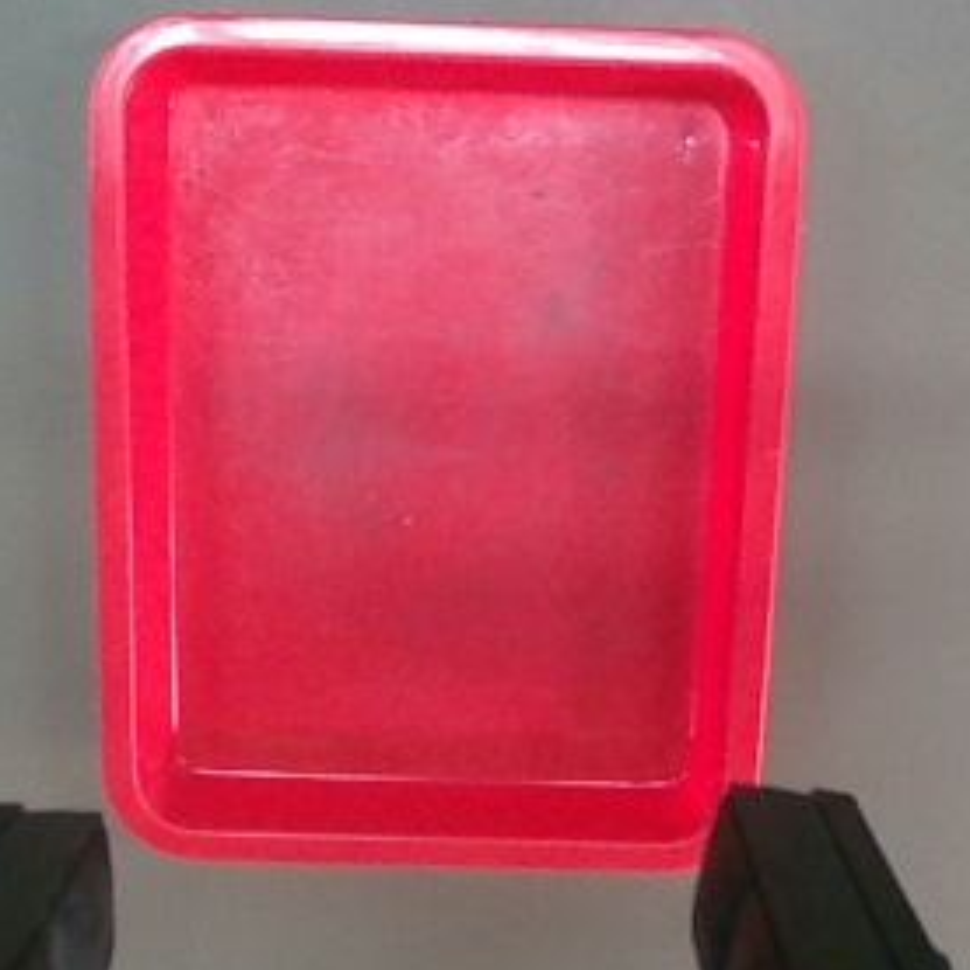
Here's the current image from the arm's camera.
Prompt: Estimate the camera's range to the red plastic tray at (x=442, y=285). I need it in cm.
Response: 53.6 cm

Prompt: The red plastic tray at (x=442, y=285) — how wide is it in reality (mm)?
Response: 263 mm

